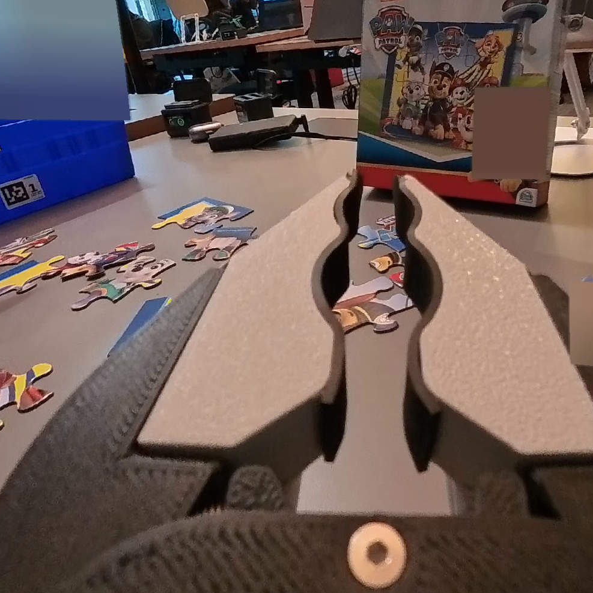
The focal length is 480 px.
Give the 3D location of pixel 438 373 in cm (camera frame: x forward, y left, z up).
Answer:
(7.4, -2.3, -1.1)

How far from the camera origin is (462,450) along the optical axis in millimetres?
71

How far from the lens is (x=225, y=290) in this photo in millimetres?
94

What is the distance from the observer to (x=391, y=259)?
0.35 meters

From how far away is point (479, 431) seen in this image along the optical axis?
2.61 inches

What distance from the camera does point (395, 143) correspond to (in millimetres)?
427

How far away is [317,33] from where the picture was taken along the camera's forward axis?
0.54 m

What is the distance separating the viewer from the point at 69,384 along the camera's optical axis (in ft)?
1.03

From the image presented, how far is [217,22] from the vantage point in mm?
2765

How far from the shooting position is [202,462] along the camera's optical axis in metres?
0.07

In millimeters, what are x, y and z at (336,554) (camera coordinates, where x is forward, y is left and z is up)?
(55, -5, -26)

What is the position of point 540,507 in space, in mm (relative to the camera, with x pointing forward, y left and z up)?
(61, -31, -26)
